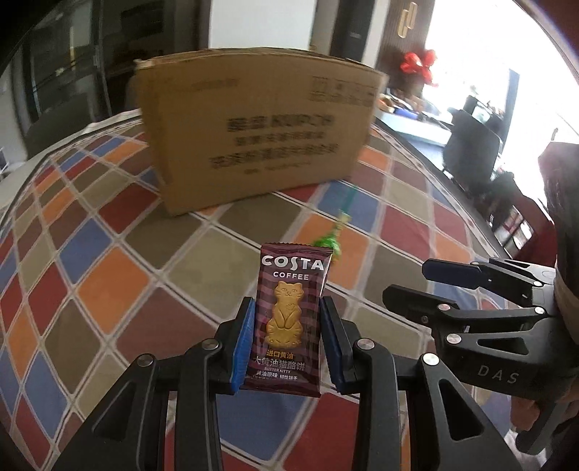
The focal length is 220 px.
Q: Camera distance of the cardboard box @ (261, 134)? Tell me briefly.
A: Its depth is about 17.6 cm.
Q: Depth check: which is nearer the camera, the surface at (180, 416) or the surface at (451, 194)? Tell me briefly.
A: The surface at (180, 416) is in front.
Q: What is the distance between the surface at (180, 416) and the cardboard box @ (261, 134), measured point to point? Tell me briefly.
A: I get 19.6 cm.
Q: Check whether the distance from the camera to the surface at (173, 377) is below 4 cm. Answer yes or no.
A: no
Q: At what distance from the camera does the surface at (440, 285) appear? Tell me briefly.
A: That's 19.3 cm.
Q: Is the camera closer to the surface at (335, 156) than to the surface at (440, 270)? Answer yes or no.
A: no
Q: What's the camera's distance to the surface at (149, 211)? Tell me briefly.
A: Close to 20.9 cm.
